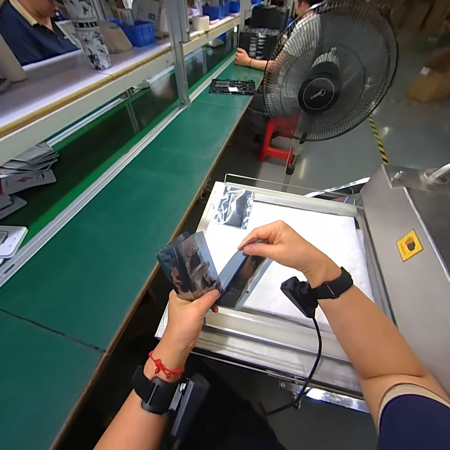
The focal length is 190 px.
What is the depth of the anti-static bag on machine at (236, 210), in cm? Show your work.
Edges: (238, 188), (229, 226)
True span ≈ 11.6 cm
Span in pixels = √((238 - 229)² + (226 - 188)²) = 39 px
Distance = focal length × true span / span in pixels = 190 × 11.6 / 39 = 56.5 cm
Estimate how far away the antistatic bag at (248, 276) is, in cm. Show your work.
Edges: (253, 256), (219, 306)
True span ≈ 11.4 cm
Span in pixels = √((253 - 219)² + (306 - 256)²) = 60 px
Distance = focal length × true span / span in pixels = 190 × 11.4 / 60 = 36.1 cm
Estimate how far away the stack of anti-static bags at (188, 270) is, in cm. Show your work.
Edges: (177, 236), (198, 298)
True span ≈ 10.7 cm
Span in pixels = √((198 - 177)² + (298 - 236)²) = 65 px
Distance = focal length × true span / span in pixels = 190 × 10.7 / 65 = 31.3 cm
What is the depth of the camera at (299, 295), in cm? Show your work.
Edges: (282, 282), (314, 317)
True span ≈ 8.1 cm
Span in pixels = √((314 - 282)² + (317 - 282)²) = 47 px
Distance = focal length × true span / span in pixels = 190 × 8.1 / 47 = 32.7 cm
